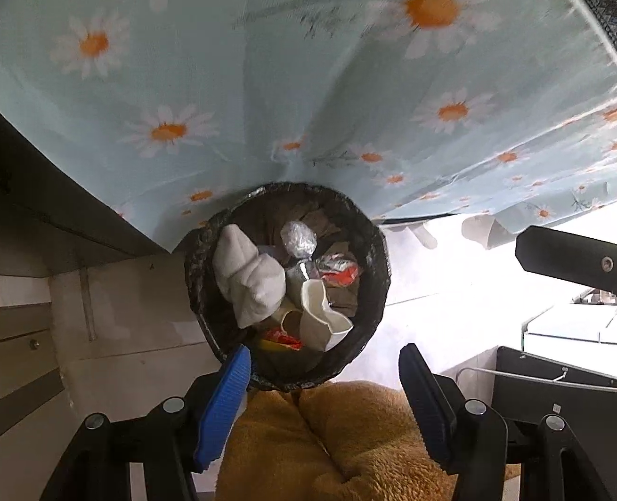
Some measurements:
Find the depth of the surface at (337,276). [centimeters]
From where the picture was taken, the surface at (337,276) is about 41.0 centimetres away.

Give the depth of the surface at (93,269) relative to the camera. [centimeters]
The camera is separated from the surface at (93,269) by 70.3 centimetres.

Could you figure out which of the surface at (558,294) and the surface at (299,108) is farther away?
Of the surface at (558,294) and the surface at (299,108), the one sitting further away is the surface at (558,294).

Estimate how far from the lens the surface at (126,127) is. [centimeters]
Relative to the camera, the surface at (126,127) sits at a depth of 13.1 centimetres.

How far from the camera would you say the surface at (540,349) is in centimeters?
From the lens, the surface at (540,349) is about 102.7 centimetres away.

